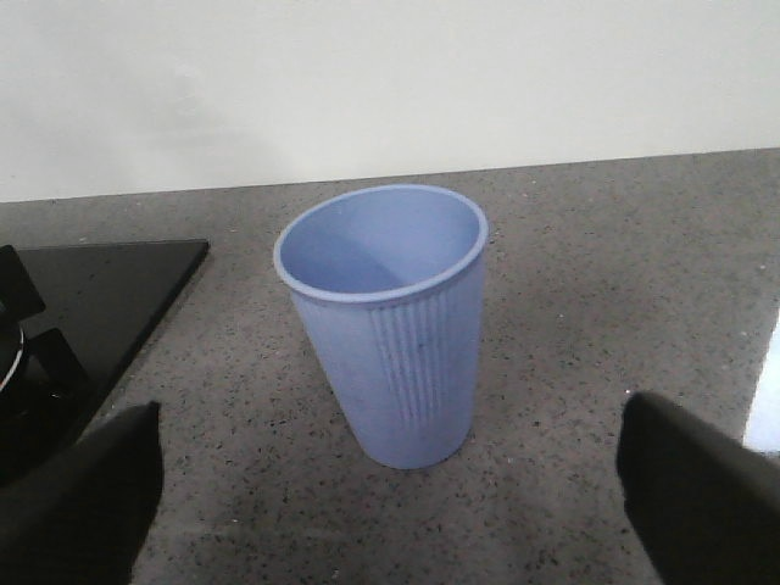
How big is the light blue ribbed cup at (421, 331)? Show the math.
True span ≈ 11.7 cm
Opposite edges: (356, 191), (468, 429)
Span in pixels = √((468 − 356)² + (429 − 191)²) = 263 px
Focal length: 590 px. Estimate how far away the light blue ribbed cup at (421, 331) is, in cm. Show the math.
Distance from the camera = focal length × true span ÷ span in pixels = 590 × 11.7 ÷ 263 = 26.2 cm
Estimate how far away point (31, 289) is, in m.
0.38
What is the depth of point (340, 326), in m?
0.21
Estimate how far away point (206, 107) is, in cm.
50.4
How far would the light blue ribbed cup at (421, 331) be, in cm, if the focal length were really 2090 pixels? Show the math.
Distance from the camera = focal length × true span ÷ span in pixels = 2090 × 11.7 ÷ 263 = 93.0 cm
